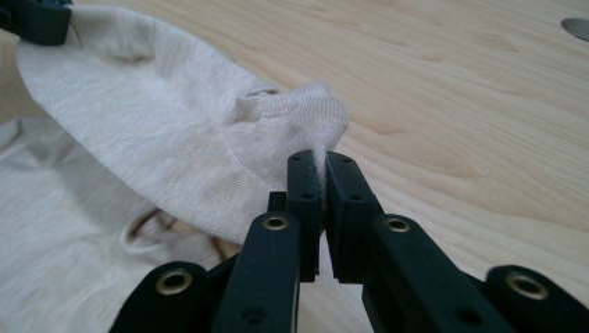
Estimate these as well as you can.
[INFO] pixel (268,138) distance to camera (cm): 10.9
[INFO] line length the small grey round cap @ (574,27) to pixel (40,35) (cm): 42.8
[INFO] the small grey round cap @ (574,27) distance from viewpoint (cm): 29.5
